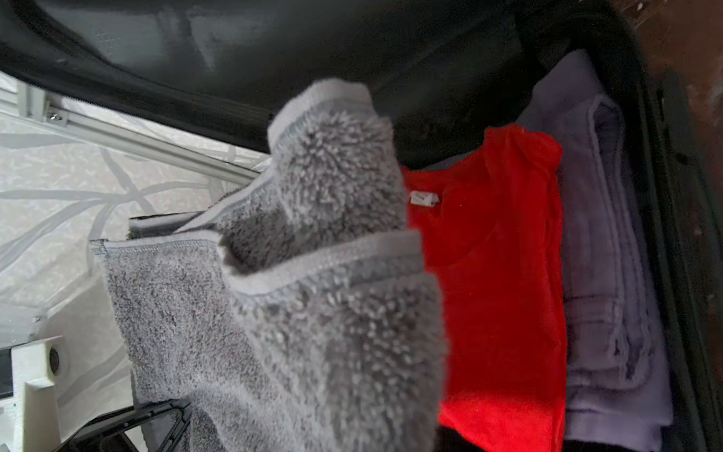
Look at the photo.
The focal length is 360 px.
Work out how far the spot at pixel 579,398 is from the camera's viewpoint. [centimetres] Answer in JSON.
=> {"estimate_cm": 23.0}
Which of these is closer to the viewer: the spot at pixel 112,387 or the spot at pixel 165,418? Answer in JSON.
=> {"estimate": "spot at pixel 165,418"}
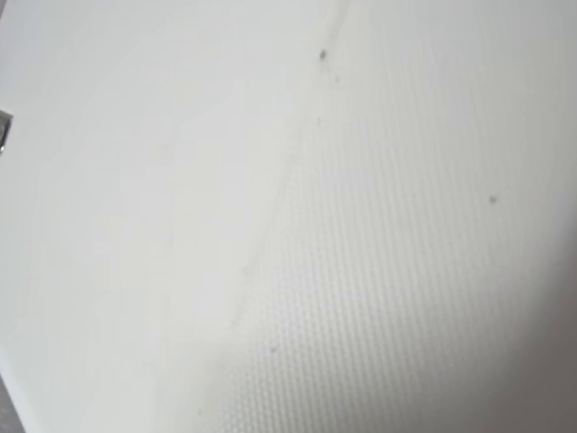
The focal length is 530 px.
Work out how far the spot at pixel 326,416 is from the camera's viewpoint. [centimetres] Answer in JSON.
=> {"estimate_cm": 7.7}
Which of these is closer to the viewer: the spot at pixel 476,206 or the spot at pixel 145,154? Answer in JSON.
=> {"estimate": "spot at pixel 476,206"}
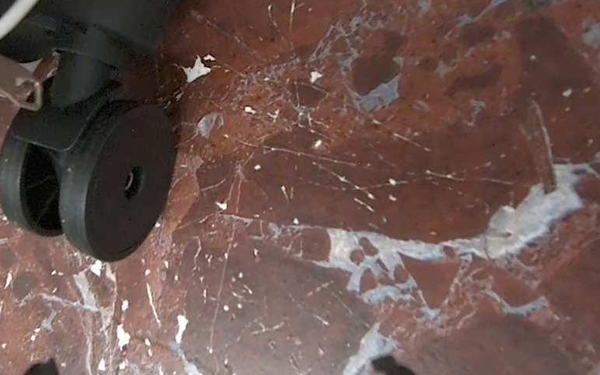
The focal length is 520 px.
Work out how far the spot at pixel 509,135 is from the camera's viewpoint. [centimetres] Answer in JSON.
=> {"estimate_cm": 19.5}
